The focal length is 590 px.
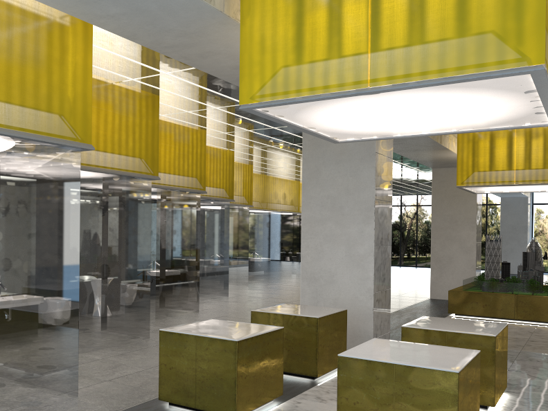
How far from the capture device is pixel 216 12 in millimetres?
7615

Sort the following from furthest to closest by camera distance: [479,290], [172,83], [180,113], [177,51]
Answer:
[479,290]
[180,113]
[172,83]
[177,51]

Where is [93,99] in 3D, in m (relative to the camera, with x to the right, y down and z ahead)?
(-3.72, -2.27, 12.07)

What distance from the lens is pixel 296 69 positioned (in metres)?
7.20

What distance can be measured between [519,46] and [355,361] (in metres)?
3.70

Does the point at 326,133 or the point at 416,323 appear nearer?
the point at 326,133

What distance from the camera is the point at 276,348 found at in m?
9.13

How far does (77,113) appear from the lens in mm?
8568

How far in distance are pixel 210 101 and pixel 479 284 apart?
36.5 ft

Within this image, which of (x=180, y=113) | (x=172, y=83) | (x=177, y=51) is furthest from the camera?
(x=180, y=113)

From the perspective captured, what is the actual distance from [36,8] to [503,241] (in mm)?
43900

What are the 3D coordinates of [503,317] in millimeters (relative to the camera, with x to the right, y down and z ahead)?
(6762, 3492, 20342)

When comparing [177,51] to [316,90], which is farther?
[177,51]

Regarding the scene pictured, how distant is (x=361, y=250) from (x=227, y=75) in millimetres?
5163

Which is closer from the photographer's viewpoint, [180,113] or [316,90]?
[316,90]

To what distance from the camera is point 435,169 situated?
26.9 metres

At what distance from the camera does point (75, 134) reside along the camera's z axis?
28.0 feet

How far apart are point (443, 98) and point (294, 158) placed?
19816 millimetres

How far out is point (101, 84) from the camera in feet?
40.4

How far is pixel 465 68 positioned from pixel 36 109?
520cm

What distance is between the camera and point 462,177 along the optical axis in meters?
20.7

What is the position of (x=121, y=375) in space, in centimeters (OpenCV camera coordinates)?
(-267, 304, 1015)

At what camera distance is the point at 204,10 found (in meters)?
7.52
